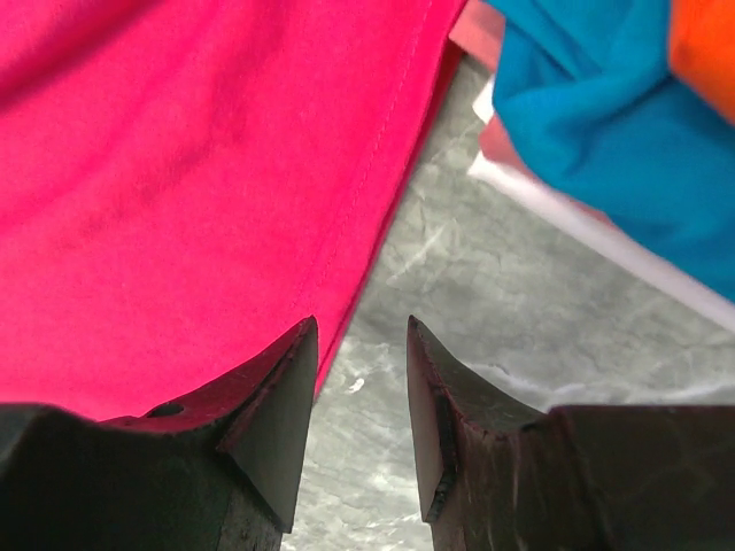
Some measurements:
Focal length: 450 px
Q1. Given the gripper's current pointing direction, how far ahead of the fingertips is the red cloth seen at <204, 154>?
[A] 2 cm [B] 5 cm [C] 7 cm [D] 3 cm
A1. B

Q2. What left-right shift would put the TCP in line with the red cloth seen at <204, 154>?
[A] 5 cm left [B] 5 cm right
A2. A

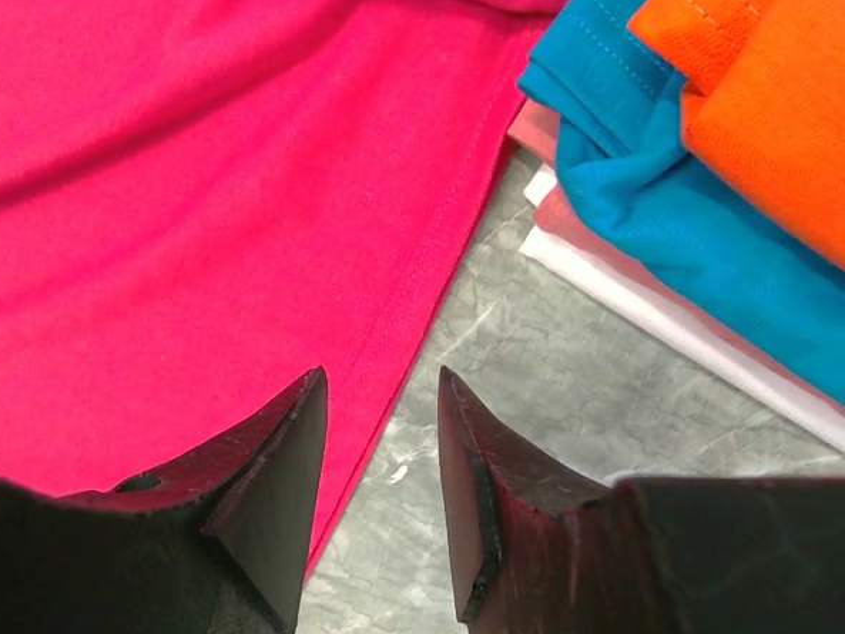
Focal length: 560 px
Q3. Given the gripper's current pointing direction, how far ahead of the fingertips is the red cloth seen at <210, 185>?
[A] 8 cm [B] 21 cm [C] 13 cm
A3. A

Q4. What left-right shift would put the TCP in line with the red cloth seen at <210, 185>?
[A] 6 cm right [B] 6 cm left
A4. B

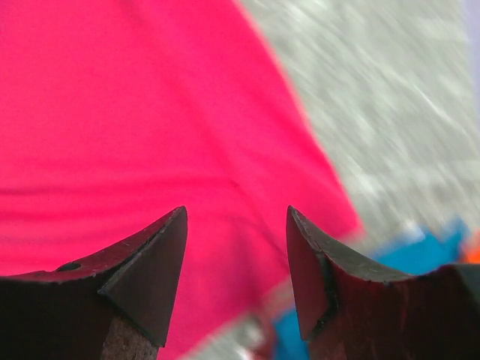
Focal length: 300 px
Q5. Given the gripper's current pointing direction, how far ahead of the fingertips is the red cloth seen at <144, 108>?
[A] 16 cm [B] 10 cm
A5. B

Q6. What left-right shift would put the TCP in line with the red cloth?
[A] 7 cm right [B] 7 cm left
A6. B

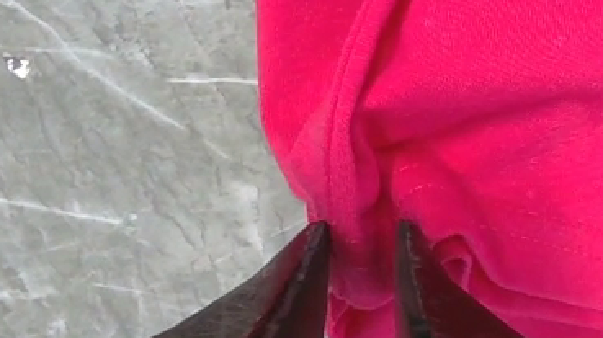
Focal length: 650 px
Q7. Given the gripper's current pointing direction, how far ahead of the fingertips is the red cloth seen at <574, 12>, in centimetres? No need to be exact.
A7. 4 cm.

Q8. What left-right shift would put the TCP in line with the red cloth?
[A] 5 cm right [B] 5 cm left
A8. A

